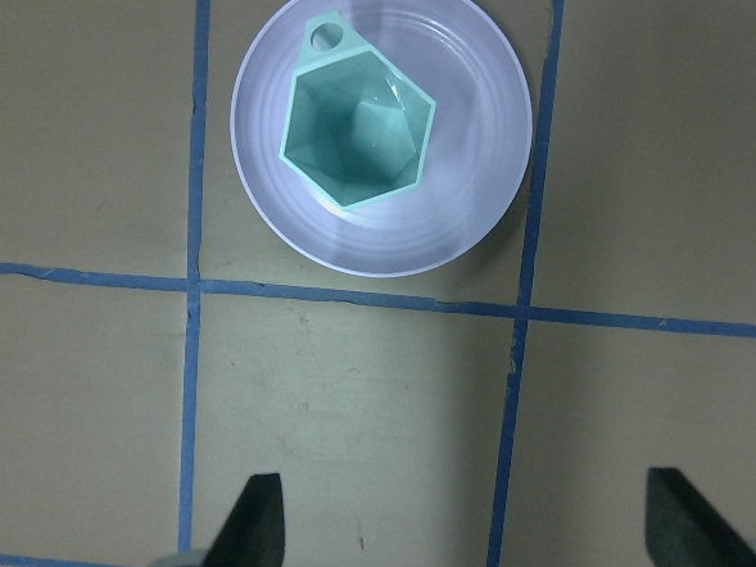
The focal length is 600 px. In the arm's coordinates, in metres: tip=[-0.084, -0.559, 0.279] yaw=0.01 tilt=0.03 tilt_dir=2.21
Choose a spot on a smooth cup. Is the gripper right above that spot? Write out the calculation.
Smooth cup: pixel (358, 134)
Where the gripper would land: (440, 313)
Gap right in the image ≈ -0.055 m
Gap up in the image ≈ 0.130 m
Image right, in the arm's axes = (cos(yaw), sin(yaw)) = (cos(0.01), sin(0.01)) = (1.000, 0.010)
Image up, in the arm's axes = (-sin(yaw), cos(yaw)) = (-0.010, 1.000)
Move = gap right · image right + gap up · image up = -0.055 · (1.000, 0.010) + 0.130 · (-0.010, 1.000) = (-0.056, 0.129) m
Goal = tip + move = (-0.084, -0.559) + (-0.056, 0.129) = (-0.140, -0.430) m
Distance to move = √((-0.056)² + 0.129²) = 0.141 m
Lined up (within 0.02 m)? 0.141 ≥ 0.02, so no
